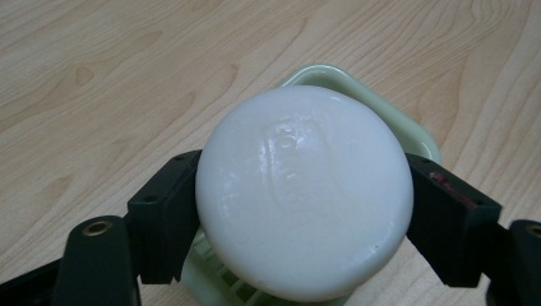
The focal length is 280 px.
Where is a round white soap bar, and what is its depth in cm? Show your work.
Position in the image: (305, 189)
Endpoints: (227, 115), (379, 268)
Size in pixels = sqrt((379 - 227)^2 + (268 - 115)^2) = 216 px
Actual size ≈ 6.0 cm
Distance = focal length * actual size / size in pixels = 280 * 6.0 / 216 = 7.8 cm
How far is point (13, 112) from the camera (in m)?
0.166
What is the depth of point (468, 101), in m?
0.174
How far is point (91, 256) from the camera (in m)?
0.056
